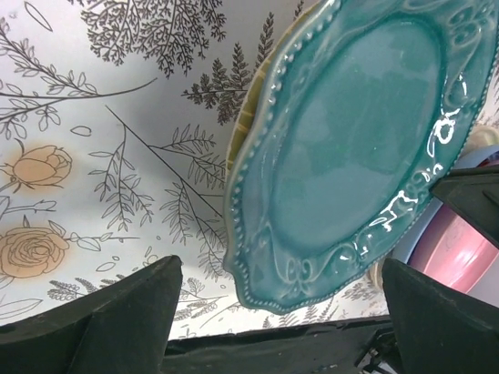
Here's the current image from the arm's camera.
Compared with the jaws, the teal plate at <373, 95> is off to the right.
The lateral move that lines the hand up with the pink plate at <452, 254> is 0.197 metres right.
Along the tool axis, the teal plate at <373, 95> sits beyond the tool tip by 0.078 metres.
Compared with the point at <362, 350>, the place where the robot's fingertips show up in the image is higher.
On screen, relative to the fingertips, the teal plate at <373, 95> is higher.
